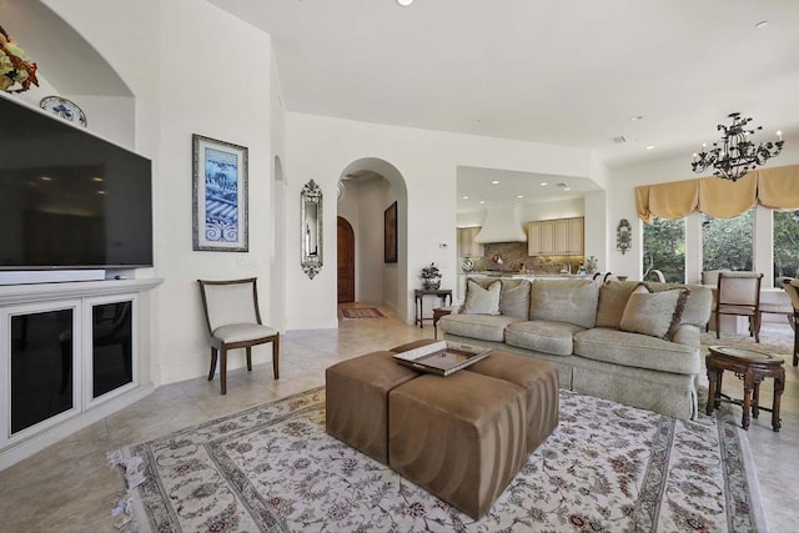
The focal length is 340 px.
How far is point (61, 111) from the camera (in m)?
2.37
